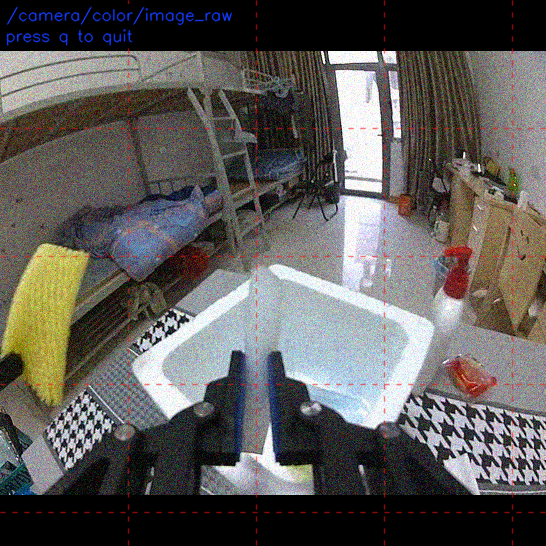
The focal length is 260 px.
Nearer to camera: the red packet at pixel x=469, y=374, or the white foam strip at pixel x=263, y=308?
white foam strip
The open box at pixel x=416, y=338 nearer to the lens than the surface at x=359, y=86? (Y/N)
Y
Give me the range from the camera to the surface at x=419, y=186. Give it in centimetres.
261.5
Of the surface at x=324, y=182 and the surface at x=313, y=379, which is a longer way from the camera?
surface at x=324, y=182
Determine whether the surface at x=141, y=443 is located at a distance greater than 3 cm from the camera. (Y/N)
Y
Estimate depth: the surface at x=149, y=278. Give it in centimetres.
172.6
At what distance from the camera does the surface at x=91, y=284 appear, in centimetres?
116.6
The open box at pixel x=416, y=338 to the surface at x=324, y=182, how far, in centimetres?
291.9
